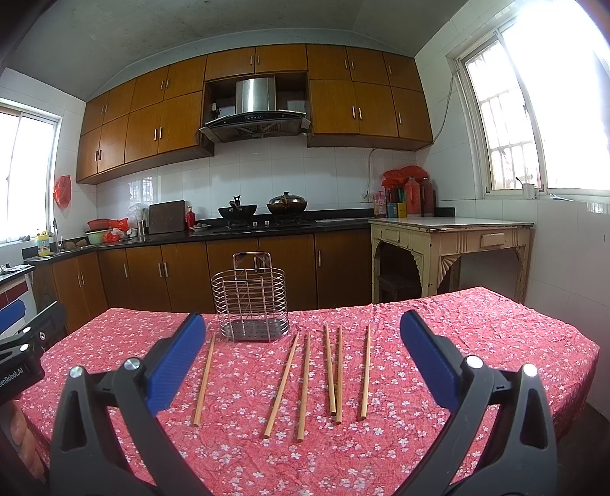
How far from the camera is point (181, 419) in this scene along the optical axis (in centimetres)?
20.8

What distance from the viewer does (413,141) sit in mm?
1707

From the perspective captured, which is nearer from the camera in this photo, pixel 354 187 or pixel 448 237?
pixel 448 237

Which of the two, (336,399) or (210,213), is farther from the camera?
(210,213)

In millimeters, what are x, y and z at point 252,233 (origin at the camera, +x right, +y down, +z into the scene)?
(-332, -102, 1480)

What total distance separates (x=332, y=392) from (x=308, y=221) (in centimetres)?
170.6

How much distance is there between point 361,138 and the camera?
172.5cm

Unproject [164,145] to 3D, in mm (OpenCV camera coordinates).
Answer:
(-1130, -837, 1515)

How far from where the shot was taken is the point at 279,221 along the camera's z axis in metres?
1.752

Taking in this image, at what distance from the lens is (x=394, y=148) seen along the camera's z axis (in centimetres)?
197.8

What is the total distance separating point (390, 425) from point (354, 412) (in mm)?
50

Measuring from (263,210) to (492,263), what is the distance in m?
1.857

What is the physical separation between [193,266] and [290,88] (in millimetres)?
1756

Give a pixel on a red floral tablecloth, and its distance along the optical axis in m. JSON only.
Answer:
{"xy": [477, 343], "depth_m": 0.322}

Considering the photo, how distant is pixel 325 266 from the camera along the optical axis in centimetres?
155.7

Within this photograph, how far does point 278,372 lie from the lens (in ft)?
1.075

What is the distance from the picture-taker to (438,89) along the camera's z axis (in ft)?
4.543
